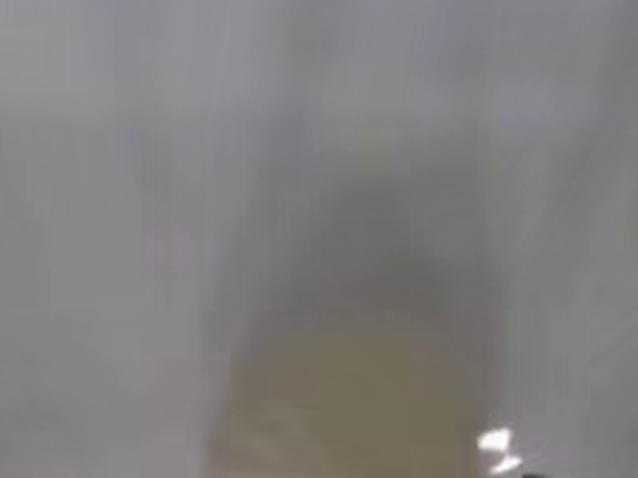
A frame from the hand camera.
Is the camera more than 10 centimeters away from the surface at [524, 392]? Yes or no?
Yes.

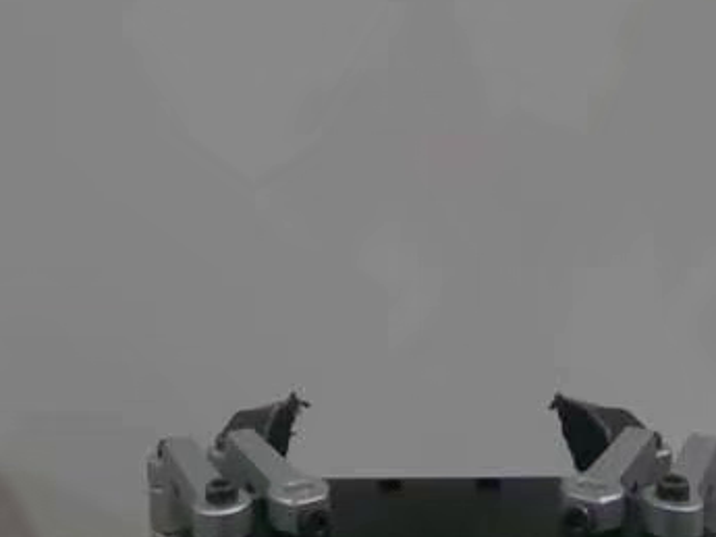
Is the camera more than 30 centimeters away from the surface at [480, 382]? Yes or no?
Yes.

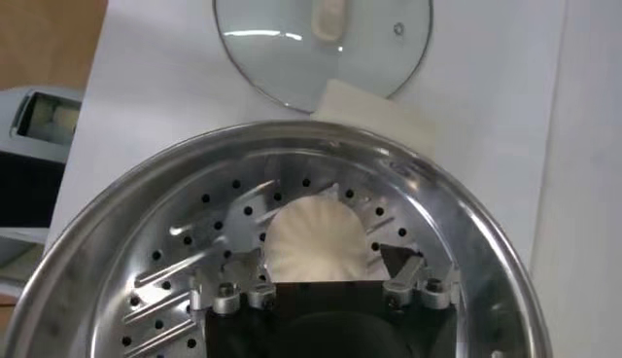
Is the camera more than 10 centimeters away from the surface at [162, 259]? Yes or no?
Yes.

